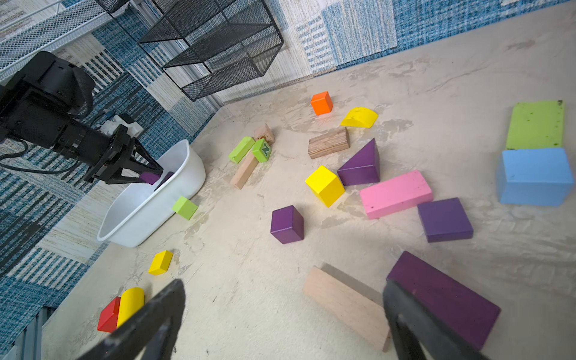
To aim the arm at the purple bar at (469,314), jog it 12 centimetres to the right and 4 centimetres down.
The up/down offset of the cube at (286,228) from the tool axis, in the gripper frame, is 6 centimetres down.
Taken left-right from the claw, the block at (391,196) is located 10 centimetres to the right.
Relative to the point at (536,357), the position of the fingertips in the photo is higher.
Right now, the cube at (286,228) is 13 centimetres from the gripper tips.
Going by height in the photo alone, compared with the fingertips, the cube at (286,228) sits higher.
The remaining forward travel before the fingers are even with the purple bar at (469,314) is 2 centimetres.
